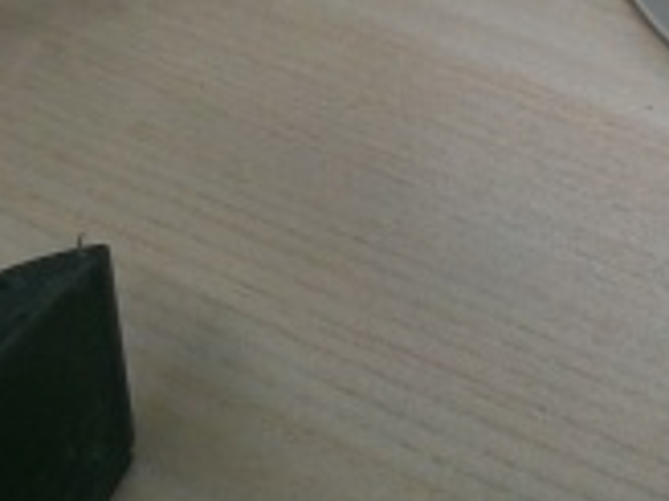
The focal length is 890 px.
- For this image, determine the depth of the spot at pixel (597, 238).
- Approx. 10.4 cm
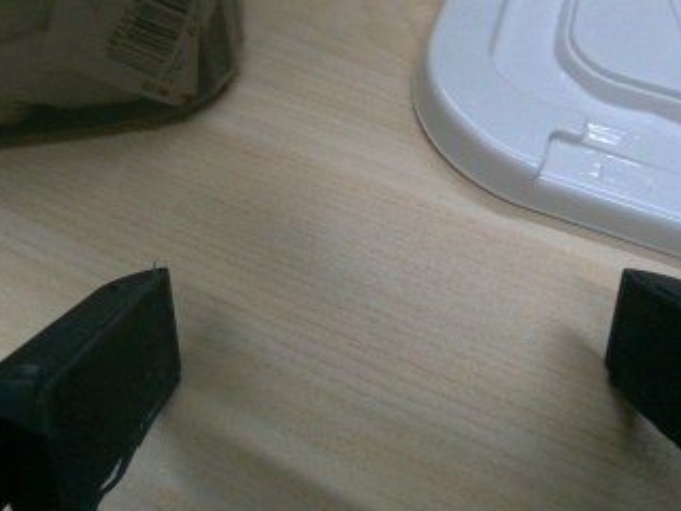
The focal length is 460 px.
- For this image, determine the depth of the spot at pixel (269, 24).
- Approx. 14.9 cm
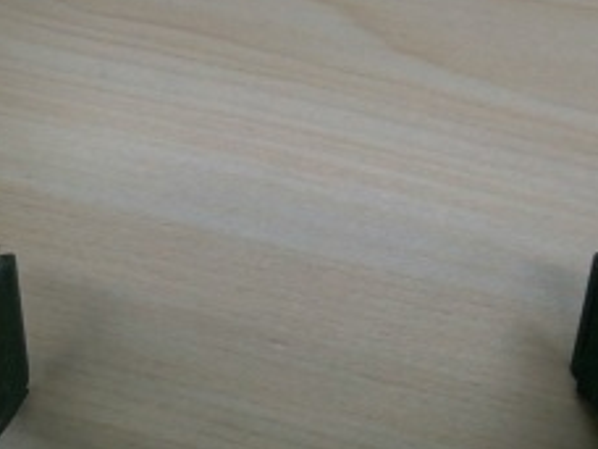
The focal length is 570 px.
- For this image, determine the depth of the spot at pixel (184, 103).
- Approx. 12.3 cm
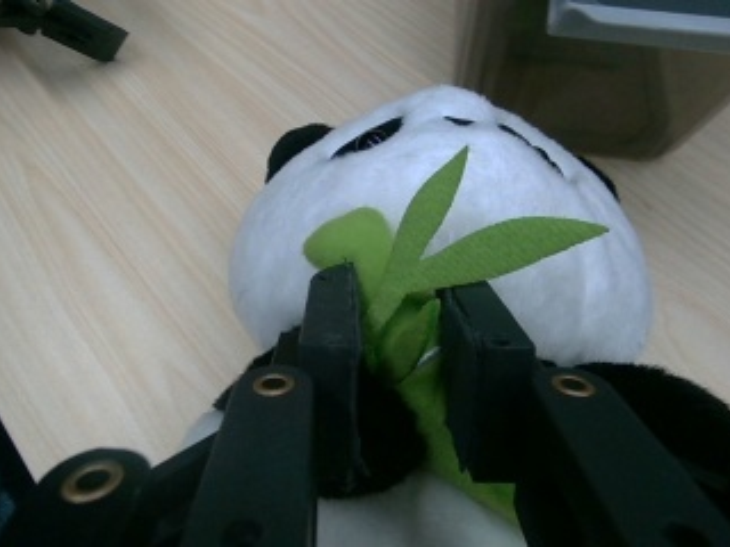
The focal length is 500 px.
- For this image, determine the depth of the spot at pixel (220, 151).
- Approx. 26.8 cm
